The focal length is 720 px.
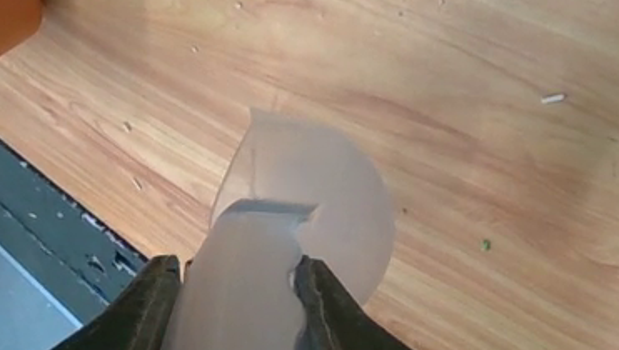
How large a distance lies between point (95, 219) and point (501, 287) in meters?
0.27

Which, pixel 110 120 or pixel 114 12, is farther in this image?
pixel 110 120

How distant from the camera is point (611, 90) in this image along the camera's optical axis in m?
0.18

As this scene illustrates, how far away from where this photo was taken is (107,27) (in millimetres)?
324

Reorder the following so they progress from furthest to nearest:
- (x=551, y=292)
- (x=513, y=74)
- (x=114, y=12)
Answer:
1. (x=114, y=12)
2. (x=551, y=292)
3. (x=513, y=74)

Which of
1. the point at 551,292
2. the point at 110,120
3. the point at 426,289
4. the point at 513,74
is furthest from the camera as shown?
the point at 110,120

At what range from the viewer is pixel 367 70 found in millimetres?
233

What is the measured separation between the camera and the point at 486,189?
222 mm

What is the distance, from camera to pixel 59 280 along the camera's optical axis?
503mm

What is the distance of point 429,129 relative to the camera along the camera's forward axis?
0.743 feet

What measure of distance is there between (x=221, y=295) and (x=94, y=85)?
0.877ft

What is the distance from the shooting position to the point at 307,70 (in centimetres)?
25.0

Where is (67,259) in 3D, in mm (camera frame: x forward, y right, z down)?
(479, -167, 58)

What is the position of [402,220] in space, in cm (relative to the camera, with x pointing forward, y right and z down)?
(25.2, 3.1, 1.6)

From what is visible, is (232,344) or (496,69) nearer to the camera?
(232,344)

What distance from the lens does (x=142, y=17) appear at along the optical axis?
0.994ft

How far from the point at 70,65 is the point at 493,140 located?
236mm

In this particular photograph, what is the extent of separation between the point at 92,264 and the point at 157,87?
0.18 m

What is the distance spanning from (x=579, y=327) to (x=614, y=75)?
0.264 ft

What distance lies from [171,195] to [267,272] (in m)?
0.23

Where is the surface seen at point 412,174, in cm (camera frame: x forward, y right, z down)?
(24.0, 3.3, 0.0)

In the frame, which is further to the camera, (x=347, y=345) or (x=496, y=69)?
(x=496, y=69)

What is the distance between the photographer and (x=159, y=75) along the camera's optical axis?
313mm
